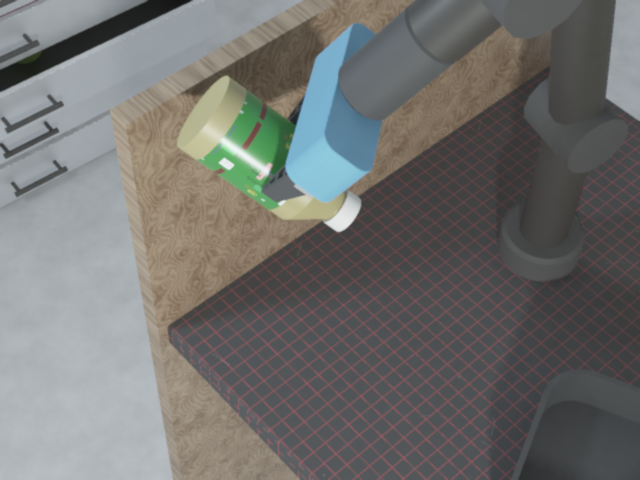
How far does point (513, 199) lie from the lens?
1164 millimetres

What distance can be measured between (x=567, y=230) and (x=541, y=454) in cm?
22.0

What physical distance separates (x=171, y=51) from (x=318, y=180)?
58.49 inches

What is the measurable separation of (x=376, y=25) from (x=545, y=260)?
0.278 m

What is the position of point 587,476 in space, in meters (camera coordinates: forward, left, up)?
(0.970, -0.229, -0.203)

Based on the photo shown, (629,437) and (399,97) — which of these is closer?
(399,97)

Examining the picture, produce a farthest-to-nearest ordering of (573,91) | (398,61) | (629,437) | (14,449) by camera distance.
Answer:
(14,449) > (629,437) > (573,91) > (398,61)

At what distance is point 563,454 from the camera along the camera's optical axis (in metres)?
0.982

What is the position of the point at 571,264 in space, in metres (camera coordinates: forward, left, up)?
(1.090, -0.242, -0.024)

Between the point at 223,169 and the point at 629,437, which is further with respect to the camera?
the point at 629,437

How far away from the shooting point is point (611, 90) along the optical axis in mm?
2465

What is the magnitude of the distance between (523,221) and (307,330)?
9.09 inches

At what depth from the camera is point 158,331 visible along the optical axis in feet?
3.452

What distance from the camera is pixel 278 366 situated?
1034 millimetres

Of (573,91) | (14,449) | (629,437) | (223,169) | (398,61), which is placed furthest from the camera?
(14,449)

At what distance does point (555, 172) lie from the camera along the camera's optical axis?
1000mm

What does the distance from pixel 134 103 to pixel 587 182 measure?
53.7cm

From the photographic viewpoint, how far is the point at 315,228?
113.4 centimetres

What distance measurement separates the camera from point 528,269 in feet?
3.563

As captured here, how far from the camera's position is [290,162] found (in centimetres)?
73.7

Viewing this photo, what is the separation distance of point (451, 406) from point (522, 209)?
0.720 ft

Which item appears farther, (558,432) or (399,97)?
(558,432)

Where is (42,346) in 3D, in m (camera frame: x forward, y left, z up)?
(2.025, 0.497, -0.191)
